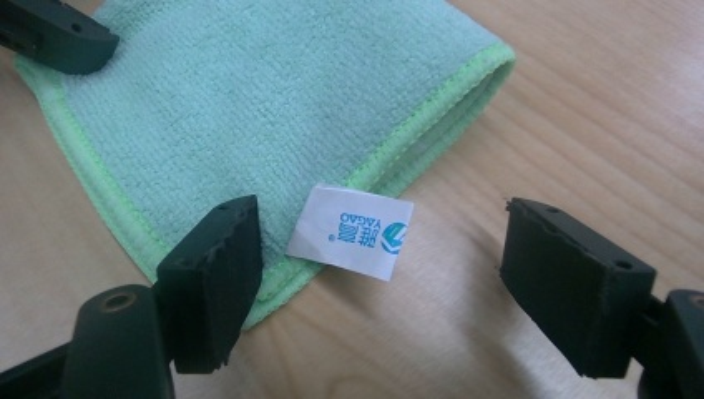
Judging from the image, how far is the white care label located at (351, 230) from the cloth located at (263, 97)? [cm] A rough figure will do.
about 6 cm
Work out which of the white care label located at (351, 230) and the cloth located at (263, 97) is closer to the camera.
the white care label
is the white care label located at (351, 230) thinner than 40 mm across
yes
